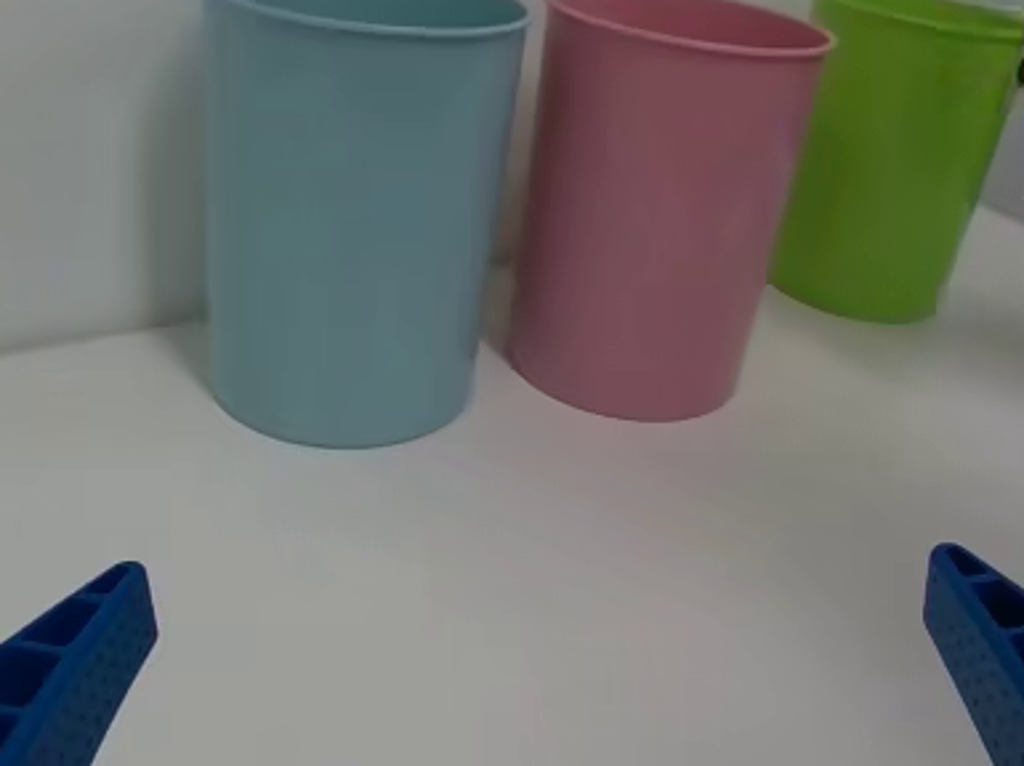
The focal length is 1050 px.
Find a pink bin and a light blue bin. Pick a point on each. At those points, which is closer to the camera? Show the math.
Pink bin: pixel (660, 168), depth ≈ 50.5 cm
Light blue bin: pixel (355, 163), depth ≈ 44.3 cm
Compare the depths: 44.3 < 50.5
Closer to the camera: light blue bin
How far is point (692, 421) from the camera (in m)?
0.58
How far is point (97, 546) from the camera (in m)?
0.42
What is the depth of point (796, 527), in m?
0.50
